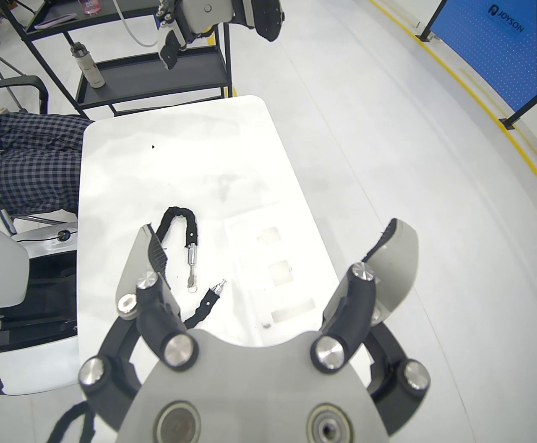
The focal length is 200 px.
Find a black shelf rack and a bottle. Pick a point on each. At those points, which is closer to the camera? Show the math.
Black shelf rack: pixel (147, 80), depth ~ 96.8 cm
Bottle: pixel (88, 69), depth ~ 83.6 cm
Comparison: 83.6 < 96.8
Closer: bottle
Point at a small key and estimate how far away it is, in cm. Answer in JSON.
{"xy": [192, 282], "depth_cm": 46.4}
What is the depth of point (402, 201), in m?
1.283
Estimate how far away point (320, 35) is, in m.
2.023
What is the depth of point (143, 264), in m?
0.093
